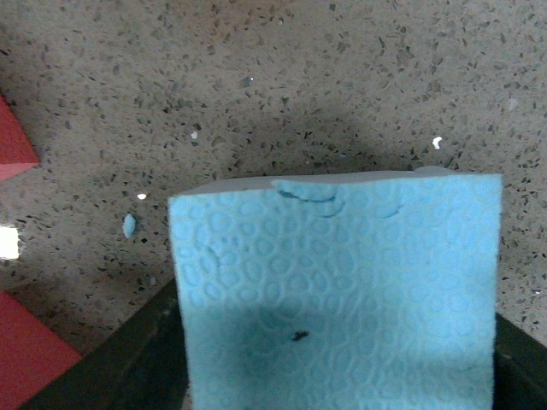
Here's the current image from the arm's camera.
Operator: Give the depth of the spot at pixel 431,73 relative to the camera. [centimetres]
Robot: ~11.7 centimetres
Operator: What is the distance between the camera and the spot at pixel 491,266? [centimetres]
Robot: ~6.1 centimetres
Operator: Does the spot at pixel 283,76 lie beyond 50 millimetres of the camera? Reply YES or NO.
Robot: YES
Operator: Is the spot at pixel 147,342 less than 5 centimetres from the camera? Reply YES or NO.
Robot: NO
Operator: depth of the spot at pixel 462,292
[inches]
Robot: ~2.4 inches
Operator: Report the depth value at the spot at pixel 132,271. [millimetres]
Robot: ~116 millimetres
